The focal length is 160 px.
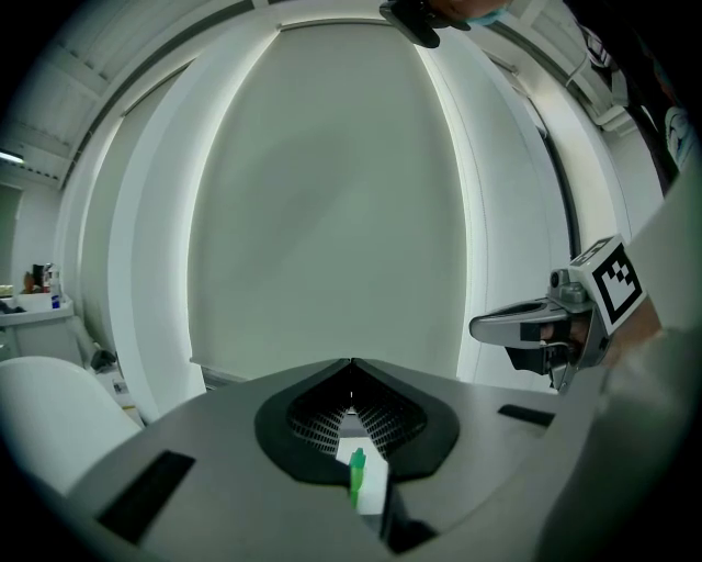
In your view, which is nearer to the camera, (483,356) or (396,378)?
(396,378)

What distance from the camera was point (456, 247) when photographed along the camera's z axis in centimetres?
38.7

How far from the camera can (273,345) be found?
1.337 ft

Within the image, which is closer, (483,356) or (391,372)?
(391,372)

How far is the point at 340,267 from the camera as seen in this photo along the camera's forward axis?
396mm

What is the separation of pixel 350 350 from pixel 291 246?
0.998 feet

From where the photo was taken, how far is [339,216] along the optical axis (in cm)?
39.2

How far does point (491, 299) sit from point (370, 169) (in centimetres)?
45.4

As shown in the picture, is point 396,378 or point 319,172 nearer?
point 396,378

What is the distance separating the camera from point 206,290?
1.358 ft

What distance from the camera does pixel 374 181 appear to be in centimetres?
38.6

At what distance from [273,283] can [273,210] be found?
19.4 centimetres

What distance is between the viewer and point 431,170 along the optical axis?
38.0 centimetres

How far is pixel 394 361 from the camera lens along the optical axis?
403 mm

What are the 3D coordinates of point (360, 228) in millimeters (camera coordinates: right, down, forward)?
(24, -122, 391)

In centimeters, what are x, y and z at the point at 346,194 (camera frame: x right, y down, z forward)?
(-1.1, -21.2, 38.9)

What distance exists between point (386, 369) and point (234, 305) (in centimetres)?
47.4
